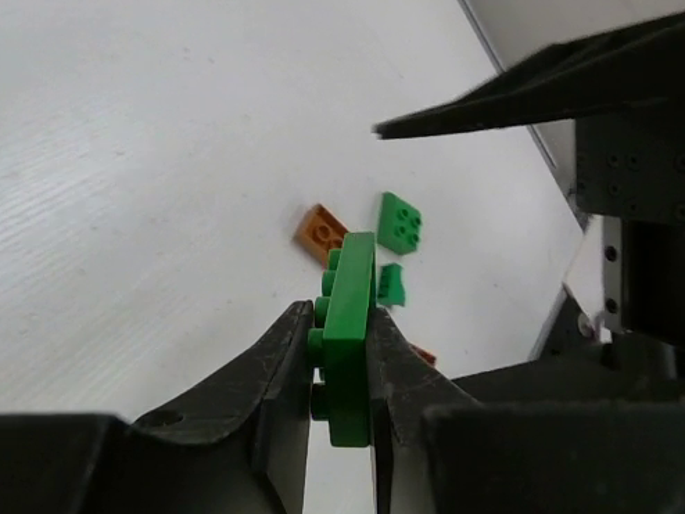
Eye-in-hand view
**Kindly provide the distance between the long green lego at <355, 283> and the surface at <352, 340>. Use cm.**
2.8

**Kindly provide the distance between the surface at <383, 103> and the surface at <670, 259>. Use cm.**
35.5

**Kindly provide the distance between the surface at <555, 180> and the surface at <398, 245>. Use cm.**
33.8

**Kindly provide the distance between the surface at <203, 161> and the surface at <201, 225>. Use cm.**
4.4

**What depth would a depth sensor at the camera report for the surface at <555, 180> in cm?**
68.2

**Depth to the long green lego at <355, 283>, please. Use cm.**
14.5

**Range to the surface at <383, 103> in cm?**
49.4

